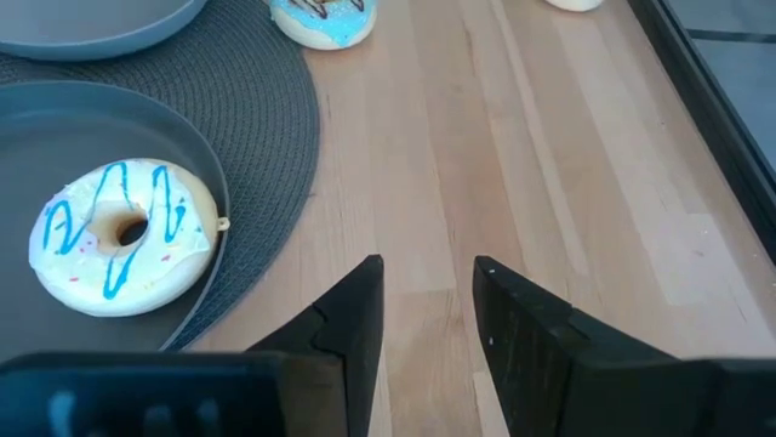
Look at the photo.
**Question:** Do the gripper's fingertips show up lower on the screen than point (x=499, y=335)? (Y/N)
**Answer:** N

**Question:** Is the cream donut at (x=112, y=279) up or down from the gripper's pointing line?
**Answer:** Down

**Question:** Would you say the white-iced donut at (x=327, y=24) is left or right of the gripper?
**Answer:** Left

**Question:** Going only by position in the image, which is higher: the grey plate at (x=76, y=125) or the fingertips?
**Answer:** The grey plate at (x=76, y=125)

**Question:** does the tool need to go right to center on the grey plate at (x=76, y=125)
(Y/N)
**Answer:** N

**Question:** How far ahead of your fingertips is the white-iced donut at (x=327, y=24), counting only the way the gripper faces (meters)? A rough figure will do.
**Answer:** Approx. 0.23 meters

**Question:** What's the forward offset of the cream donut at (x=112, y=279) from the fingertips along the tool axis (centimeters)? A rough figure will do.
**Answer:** Approx. 6 centimeters

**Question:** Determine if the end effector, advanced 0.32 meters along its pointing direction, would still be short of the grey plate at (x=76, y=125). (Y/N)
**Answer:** N

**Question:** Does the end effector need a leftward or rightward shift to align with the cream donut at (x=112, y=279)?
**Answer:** Left

